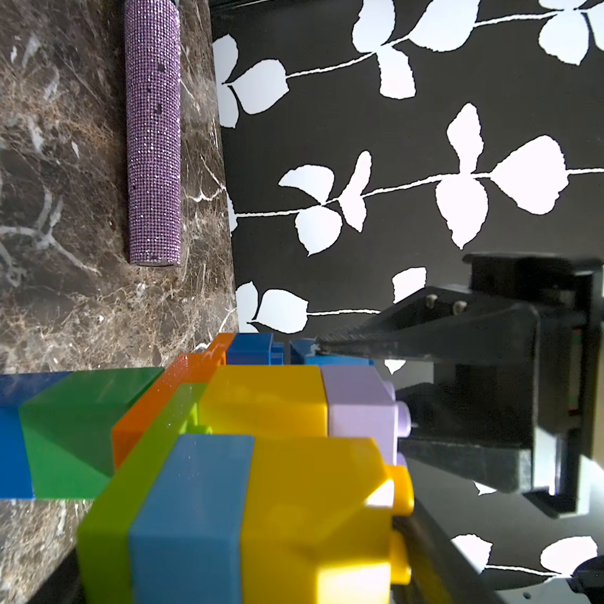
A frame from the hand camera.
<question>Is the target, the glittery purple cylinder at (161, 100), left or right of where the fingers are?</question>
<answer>Left</answer>
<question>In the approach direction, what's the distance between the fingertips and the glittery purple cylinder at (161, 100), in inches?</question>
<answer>Approx. 9.1 inches</answer>
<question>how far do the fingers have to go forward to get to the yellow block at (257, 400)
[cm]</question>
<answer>Approx. 2.0 centimeters</answer>
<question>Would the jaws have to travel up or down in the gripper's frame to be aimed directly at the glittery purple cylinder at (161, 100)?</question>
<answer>Up</answer>
